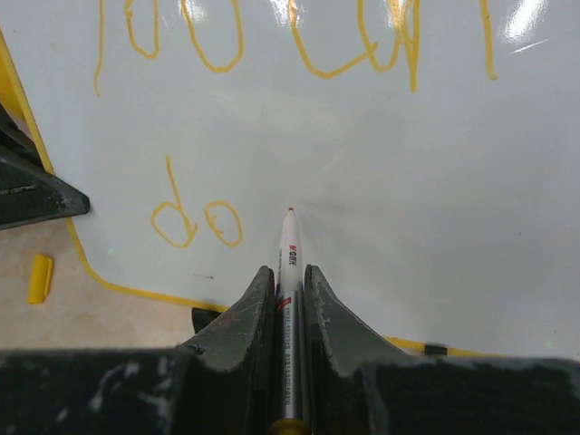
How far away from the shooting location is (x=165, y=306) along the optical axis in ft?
1.03

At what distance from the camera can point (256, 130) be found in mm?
203

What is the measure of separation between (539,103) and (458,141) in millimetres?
34

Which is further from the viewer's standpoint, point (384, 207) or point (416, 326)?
point (416, 326)

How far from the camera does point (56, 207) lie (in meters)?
0.27

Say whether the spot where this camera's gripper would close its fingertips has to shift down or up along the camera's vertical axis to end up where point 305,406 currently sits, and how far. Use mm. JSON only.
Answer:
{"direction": "down", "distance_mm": 18}

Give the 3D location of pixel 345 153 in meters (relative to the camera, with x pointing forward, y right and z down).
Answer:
(0.194, 0.028, -0.032)

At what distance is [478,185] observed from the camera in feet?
0.59

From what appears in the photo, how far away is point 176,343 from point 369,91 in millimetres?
234

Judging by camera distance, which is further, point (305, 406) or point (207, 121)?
point (207, 121)

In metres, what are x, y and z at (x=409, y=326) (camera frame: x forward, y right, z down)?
(0.235, 0.073, 0.066)

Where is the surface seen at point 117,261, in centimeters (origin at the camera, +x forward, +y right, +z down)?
(29.0, -12.6, 3.2)

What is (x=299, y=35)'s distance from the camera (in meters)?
0.17

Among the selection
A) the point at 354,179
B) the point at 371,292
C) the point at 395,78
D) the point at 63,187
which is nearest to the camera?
the point at 395,78

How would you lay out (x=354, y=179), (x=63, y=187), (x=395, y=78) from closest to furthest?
(x=395, y=78), (x=354, y=179), (x=63, y=187)

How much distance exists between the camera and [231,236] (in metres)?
0.24

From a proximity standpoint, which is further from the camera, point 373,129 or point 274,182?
point 274,182

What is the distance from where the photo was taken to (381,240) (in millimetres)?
211

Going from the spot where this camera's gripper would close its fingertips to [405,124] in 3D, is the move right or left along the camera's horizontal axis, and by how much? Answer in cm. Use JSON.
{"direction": "right", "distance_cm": 5.1}

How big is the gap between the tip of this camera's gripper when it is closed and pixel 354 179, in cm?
7.2

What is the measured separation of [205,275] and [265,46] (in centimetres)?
15.5

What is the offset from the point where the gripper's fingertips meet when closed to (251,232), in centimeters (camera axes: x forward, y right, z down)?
(8.8, -2.4, -1.2)

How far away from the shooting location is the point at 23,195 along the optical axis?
26.2cm

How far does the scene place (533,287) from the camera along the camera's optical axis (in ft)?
0.64

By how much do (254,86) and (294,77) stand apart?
2.1 cm

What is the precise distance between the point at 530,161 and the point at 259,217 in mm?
140
